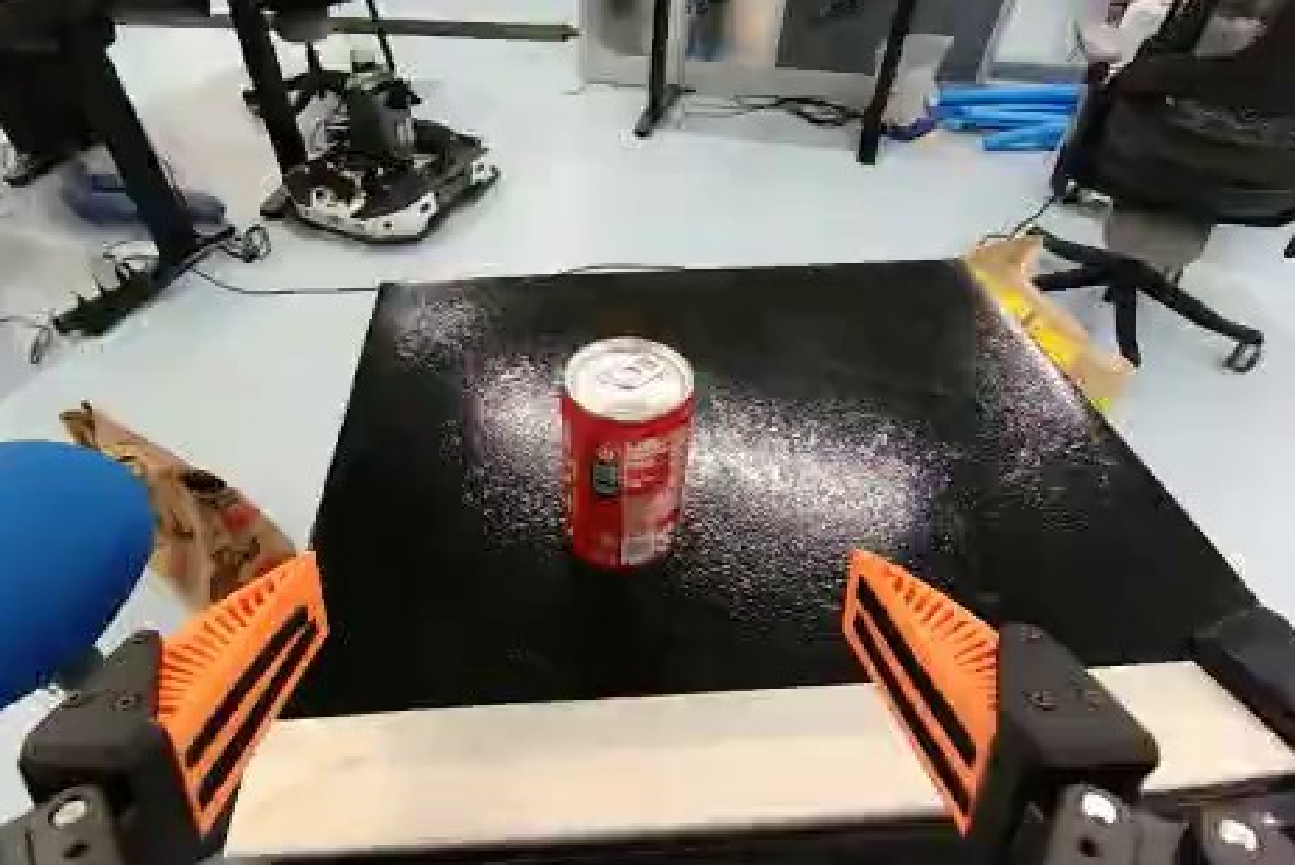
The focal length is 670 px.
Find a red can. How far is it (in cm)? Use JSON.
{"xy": [627, 384], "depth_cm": 28.2}
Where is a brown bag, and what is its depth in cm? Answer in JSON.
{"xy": [219, 544], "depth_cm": 108.8}
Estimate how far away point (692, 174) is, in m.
2.450
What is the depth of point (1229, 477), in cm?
142.9
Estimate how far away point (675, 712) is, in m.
0.282
